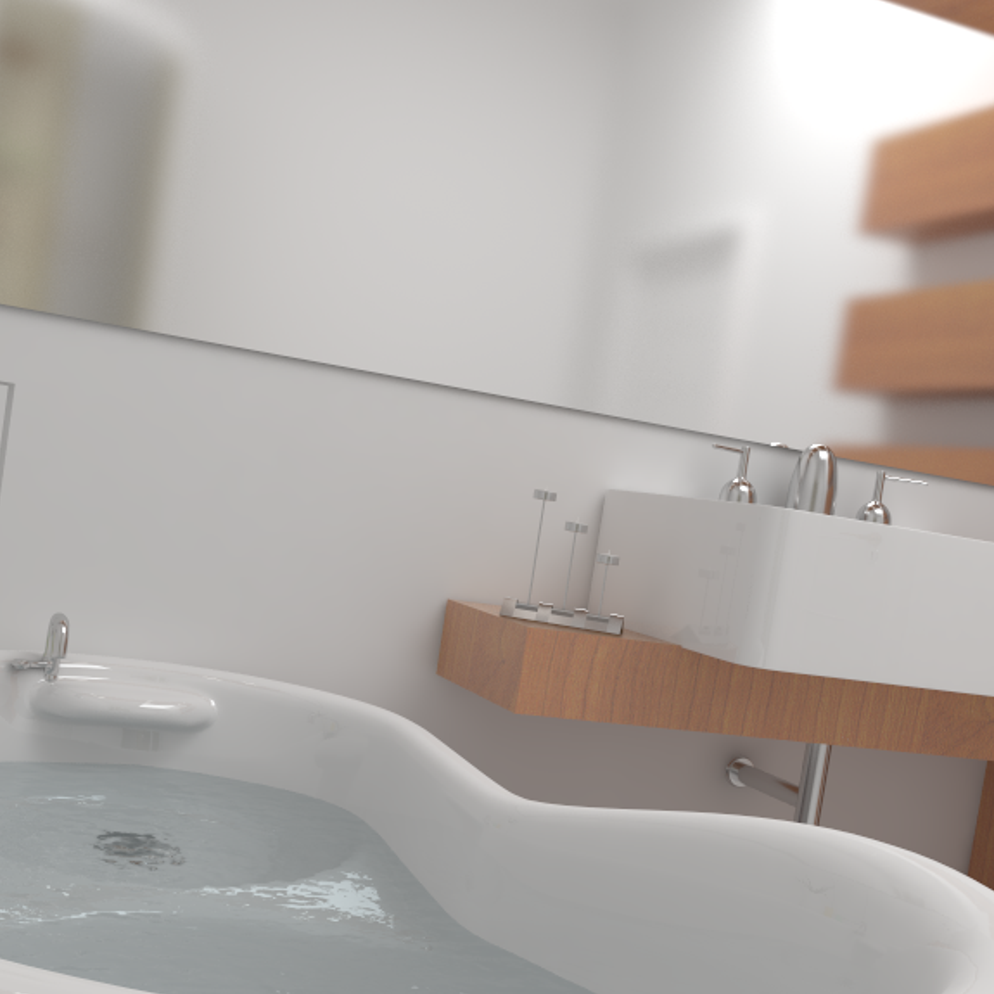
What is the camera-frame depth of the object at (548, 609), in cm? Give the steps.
Opposite edges: (552, 491), (552, 624)
True size across the view ~ 19.8 cm
Size in the image = 624 - 491 = 133 px
Focal length ~ 1530 px
Distance from the camera = focal length * true size / size in the image = 1530 * 19.8 / 133 = 227.8 cm
